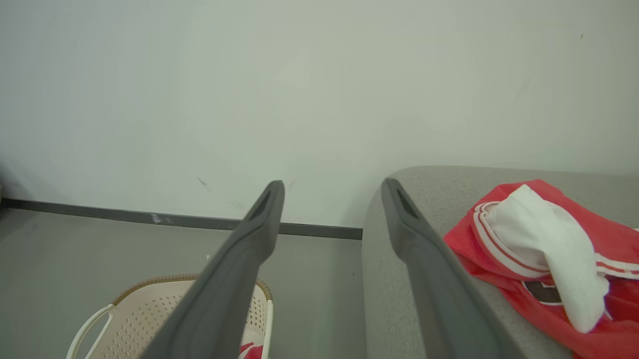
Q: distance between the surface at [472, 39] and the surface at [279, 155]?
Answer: 45.6cm
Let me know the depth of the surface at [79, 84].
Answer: 56.8cm
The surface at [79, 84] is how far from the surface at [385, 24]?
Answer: 70.7cm
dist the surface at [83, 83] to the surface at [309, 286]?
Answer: 73.7cm
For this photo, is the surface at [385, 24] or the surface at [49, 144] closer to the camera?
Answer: the surface at [385, 24]
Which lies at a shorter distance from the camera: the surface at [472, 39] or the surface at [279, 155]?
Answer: the surface at [472, 39]
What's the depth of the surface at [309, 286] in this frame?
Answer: 62.3cm
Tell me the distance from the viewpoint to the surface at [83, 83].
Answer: 56.5cm
